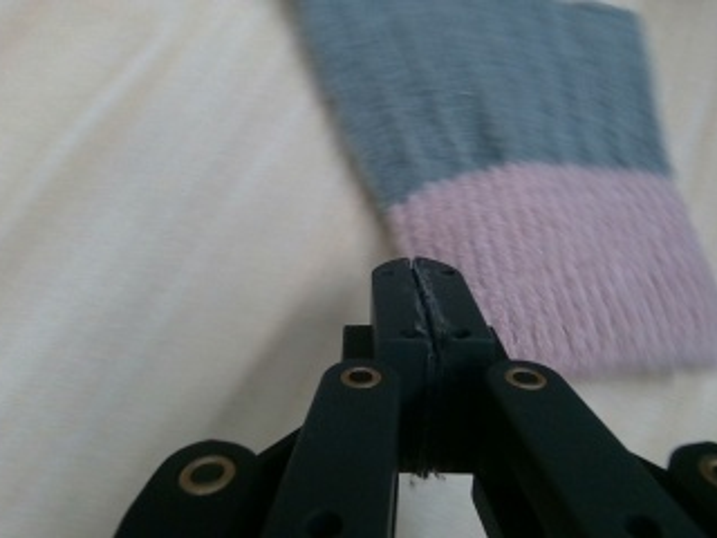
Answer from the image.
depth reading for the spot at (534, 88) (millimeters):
152
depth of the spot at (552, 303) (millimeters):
114
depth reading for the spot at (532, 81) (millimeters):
152
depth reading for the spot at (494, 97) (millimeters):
148
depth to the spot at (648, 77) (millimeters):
162
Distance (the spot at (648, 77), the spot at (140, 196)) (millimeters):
164
